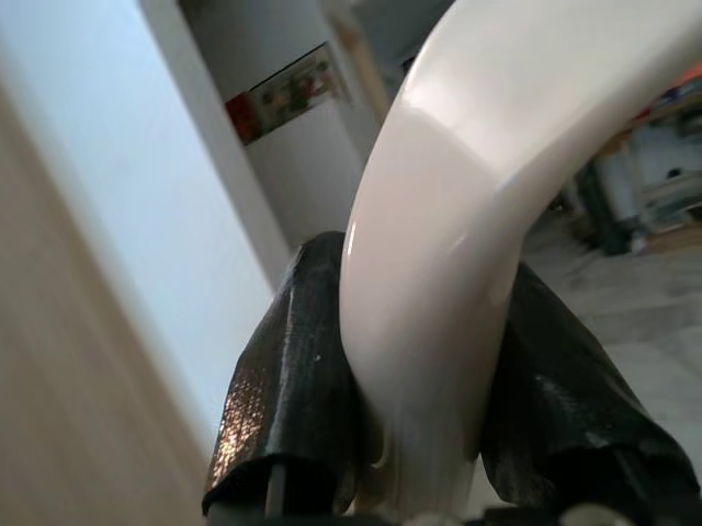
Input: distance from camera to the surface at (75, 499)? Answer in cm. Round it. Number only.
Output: 92
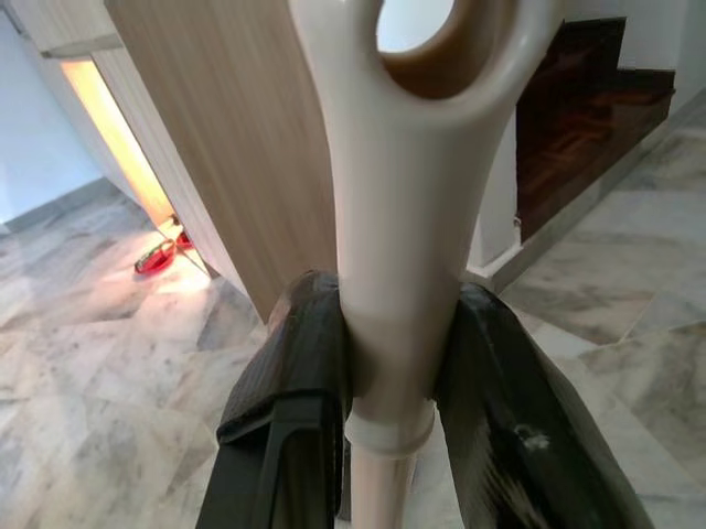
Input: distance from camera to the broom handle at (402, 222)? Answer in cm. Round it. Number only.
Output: 6
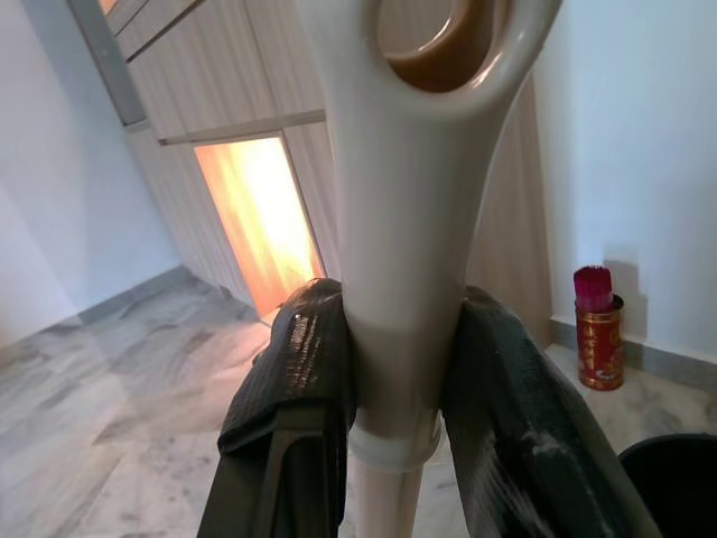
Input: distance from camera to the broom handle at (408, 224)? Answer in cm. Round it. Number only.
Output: 6
